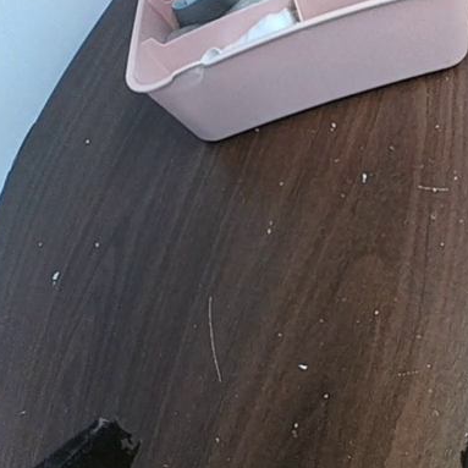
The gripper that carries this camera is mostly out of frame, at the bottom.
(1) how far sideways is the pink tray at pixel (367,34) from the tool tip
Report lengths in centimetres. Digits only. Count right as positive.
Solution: 4.3
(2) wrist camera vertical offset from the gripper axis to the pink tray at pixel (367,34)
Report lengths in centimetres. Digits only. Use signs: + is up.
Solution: 10.5
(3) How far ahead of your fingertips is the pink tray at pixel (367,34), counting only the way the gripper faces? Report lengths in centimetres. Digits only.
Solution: 18.6
